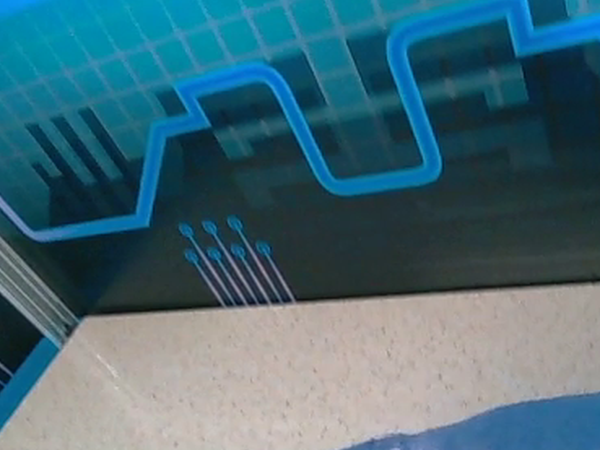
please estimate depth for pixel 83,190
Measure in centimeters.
79.6 centimeters
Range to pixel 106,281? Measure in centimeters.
91.2 centimeters
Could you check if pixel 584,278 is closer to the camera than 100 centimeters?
yes
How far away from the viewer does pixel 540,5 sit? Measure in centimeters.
46.4 centimeters
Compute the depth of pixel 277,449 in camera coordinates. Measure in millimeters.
609 millimeters
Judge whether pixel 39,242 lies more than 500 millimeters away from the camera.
yes
